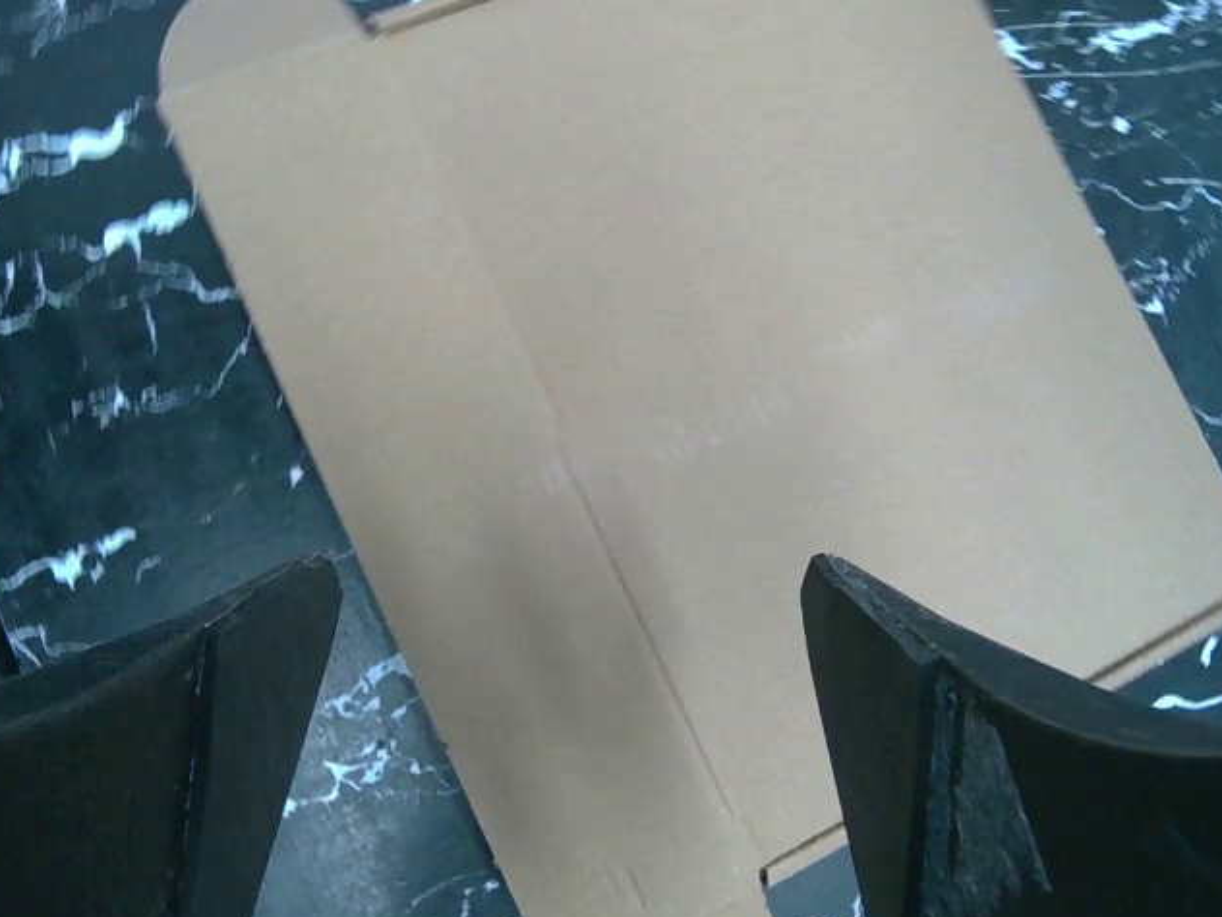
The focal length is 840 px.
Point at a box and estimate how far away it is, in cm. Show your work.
Location: (700, 324)
Edge pixels: (347, 523), (1074, 193)
Size in pixels = √((1074 − 347)² + (523 − 193)²) = 798 px
Actual size ≈ 23.7 cm
Depth = focal length × actual size / size in pixels = 840 × 23.7 / 798 = 24.9 cm
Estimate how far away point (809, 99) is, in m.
0.248
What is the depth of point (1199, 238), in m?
0.336
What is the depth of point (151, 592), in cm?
26.3
